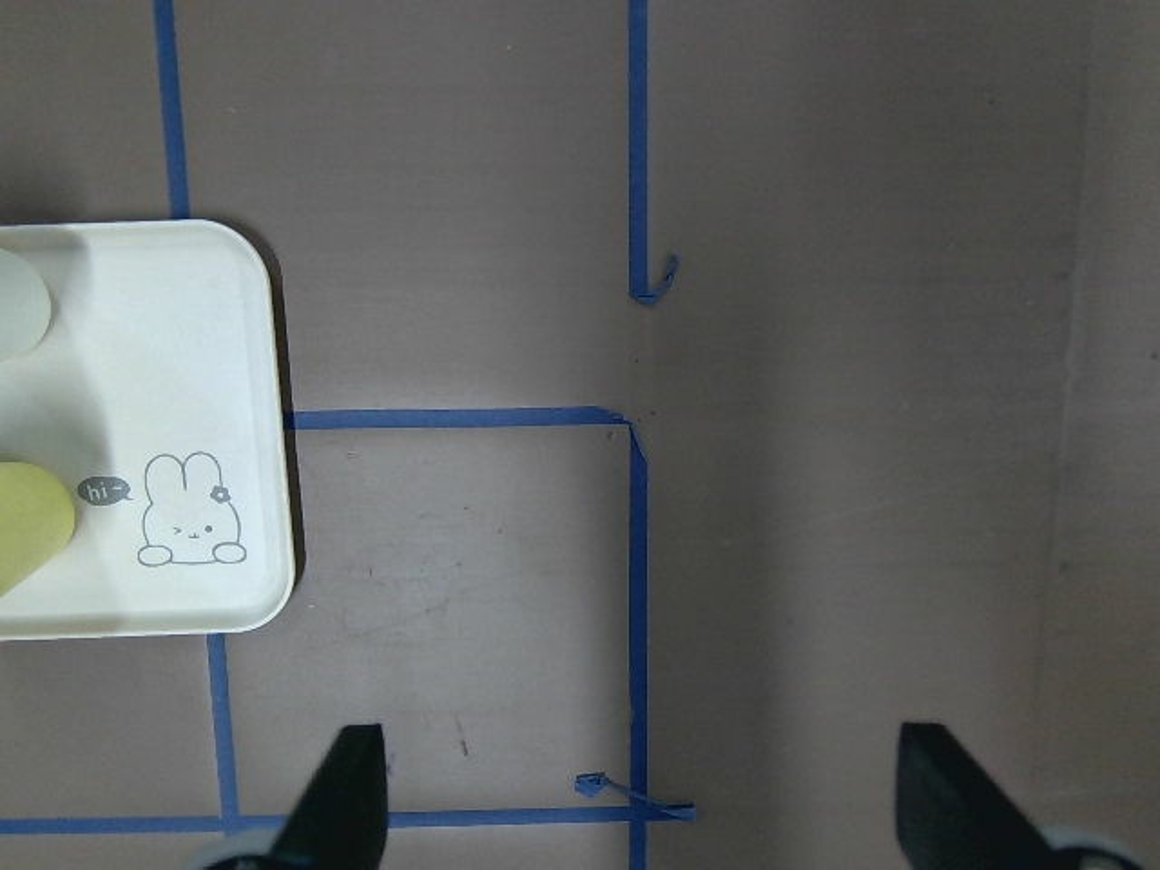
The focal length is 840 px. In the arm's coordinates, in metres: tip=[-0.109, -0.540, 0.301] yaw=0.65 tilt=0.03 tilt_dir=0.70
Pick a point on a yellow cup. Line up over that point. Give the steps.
Yellow cup: pixel (38, 515)
Going straight down, the gripper lands at: (594, 480)
Gap right in the image ≈ -0.282 m
Gap up in the image ≈ -0.004 m
Image right, in the arm's axes = (cos(yaw), sin(yaw)) = (cos(0.65), sin(0.65)) = (0.796, 0.605)
Image up, in the arm's axes = (-sin(yaw), cos(yaw)) = (-0.605, 0.796)
Move = gap right · image right + gap up · image up = -0.282 · (0.796, 0.605) + (-0.004) · (-0.605, 0.796) = (-0.222, -0.174) m
Goal = tip + move = (-0.109, -0.540) + (-0.222, -0.174) = (-0.331, -0.714) m
Length of the move = √((-0.222)² + (-0.174)²) = 0.282 m
Lined up before moving (within 0.02 m)? 0.282 ≥ 0.02, so no
